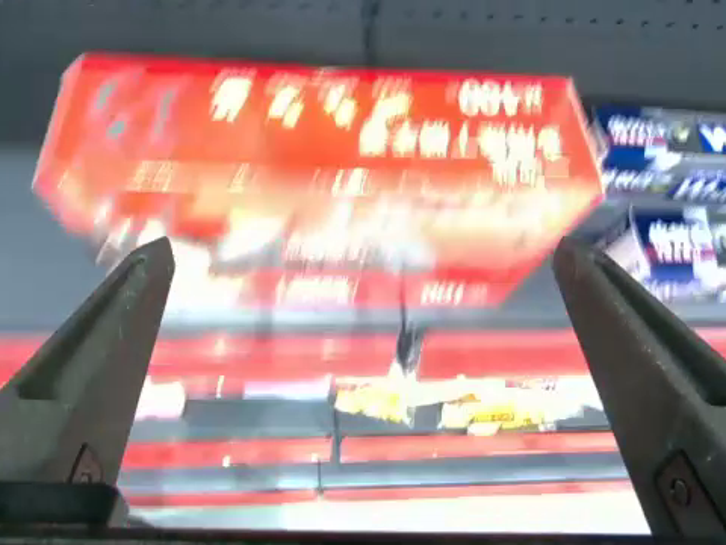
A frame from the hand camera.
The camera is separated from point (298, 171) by 20.7 centimeters.
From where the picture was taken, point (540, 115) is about 24.1 centimeters away.
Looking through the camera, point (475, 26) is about 47.7 centimeters away.
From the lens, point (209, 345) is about 29.7 centimeters away.
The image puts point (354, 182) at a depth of 21.7 centimeters.
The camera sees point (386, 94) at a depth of 23.3 centimeters.
